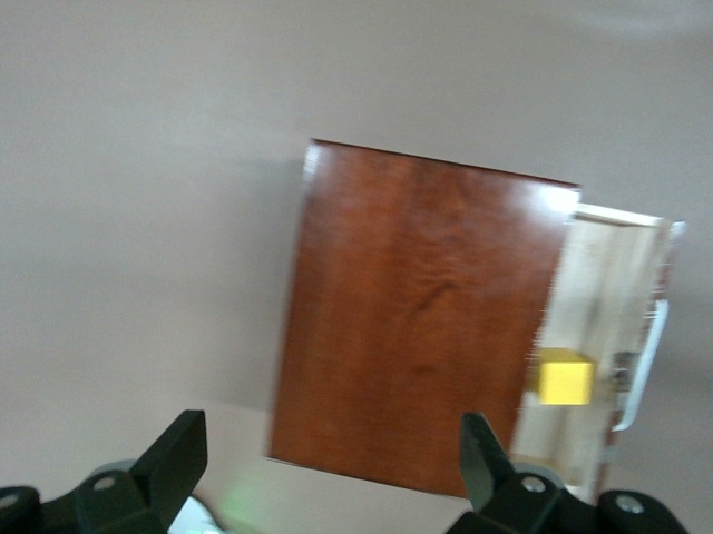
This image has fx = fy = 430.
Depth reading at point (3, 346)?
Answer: 0.720 metres
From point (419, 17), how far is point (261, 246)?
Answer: 0.393 metres
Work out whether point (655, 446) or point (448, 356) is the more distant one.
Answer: point (655, 446)
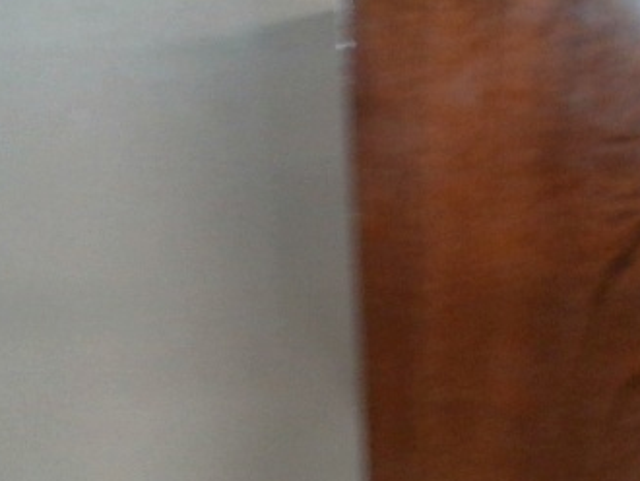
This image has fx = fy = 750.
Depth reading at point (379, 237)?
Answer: 0.383 metres
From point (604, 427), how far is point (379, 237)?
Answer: 0.160 metres
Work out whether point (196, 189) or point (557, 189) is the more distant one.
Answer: point (196, 189)
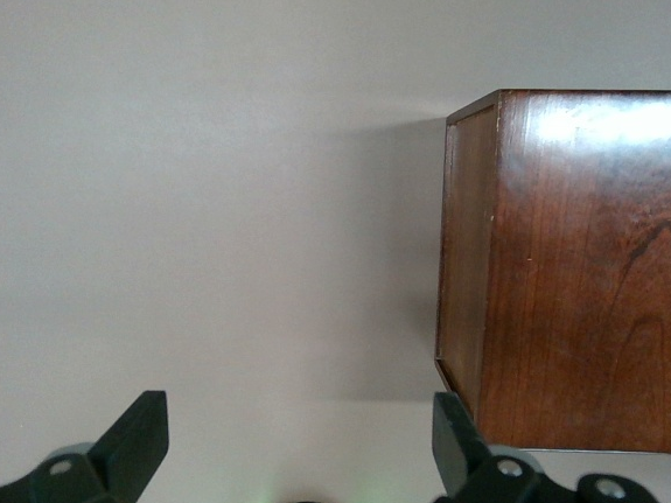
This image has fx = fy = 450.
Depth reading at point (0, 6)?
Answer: 0.593 metres
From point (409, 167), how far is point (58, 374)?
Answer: 0.607 metres
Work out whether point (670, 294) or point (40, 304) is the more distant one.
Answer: point (40, 304)
